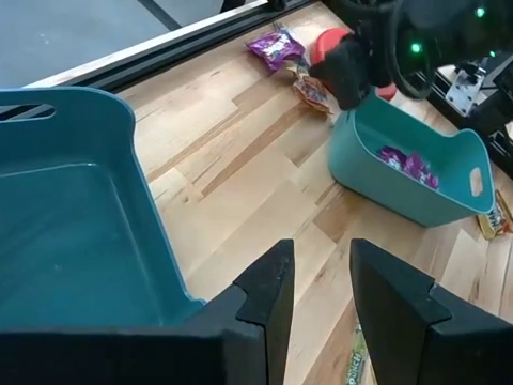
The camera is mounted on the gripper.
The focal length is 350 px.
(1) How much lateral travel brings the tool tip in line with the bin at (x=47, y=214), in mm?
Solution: Probably 206 mm left.
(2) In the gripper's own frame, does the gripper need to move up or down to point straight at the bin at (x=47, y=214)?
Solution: The gripper should go down.
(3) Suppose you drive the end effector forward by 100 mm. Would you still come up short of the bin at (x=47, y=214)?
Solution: yes
